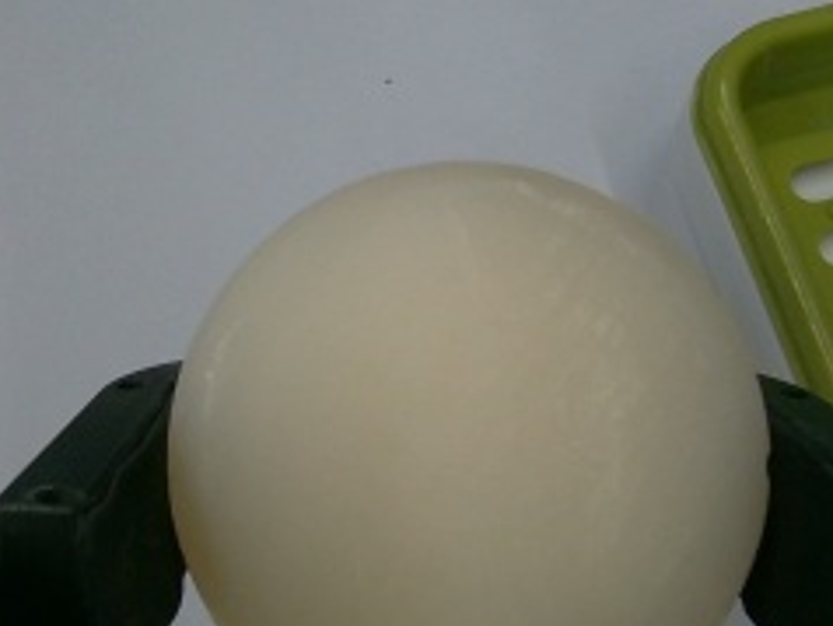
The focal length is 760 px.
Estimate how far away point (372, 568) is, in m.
0.073
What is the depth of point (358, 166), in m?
0.207
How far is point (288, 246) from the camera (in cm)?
7.9
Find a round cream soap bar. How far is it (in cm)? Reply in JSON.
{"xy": [470, 431], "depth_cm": 7.1}
